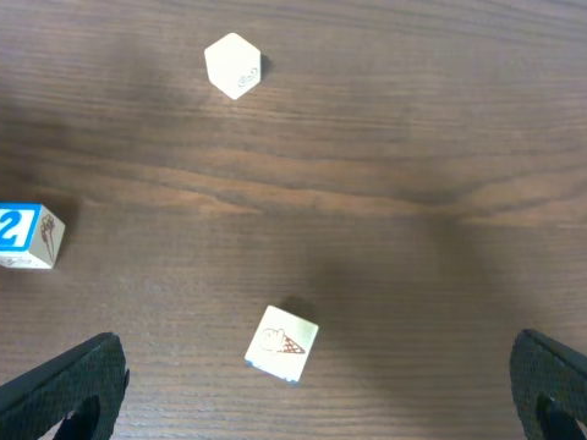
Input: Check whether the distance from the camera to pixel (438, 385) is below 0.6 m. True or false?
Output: True
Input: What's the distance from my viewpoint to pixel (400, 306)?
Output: Approx. 0.250 m
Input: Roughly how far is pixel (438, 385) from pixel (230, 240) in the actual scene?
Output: Approx. 0.156 m
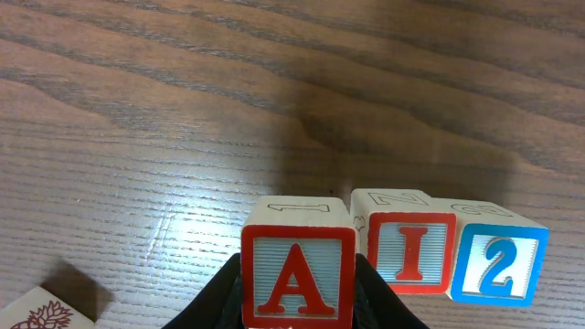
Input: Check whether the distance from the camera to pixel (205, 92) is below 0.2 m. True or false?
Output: True
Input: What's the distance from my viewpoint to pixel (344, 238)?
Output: Approx. 0.079 m
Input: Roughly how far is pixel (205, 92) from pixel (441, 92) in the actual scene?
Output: Approx. 0.095 m
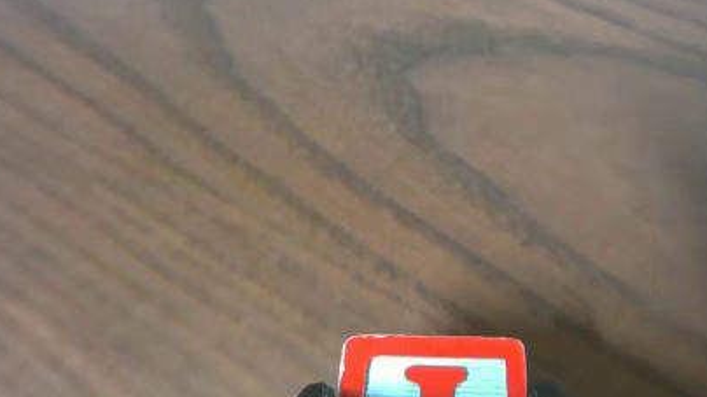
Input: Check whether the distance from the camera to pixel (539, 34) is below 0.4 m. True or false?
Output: True
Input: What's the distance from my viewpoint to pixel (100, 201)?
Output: Approx. 0.166 m
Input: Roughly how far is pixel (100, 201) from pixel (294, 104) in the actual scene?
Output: Approx. 0.060 m
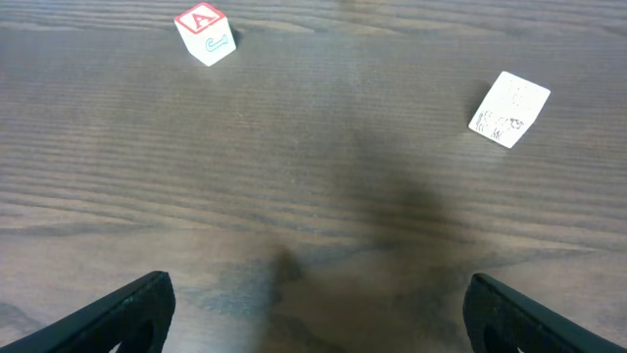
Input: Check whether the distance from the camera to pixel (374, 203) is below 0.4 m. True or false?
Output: True
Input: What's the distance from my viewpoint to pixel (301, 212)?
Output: Approx. 0.195 m
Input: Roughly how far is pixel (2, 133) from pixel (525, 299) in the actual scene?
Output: Approx. 0.333 m
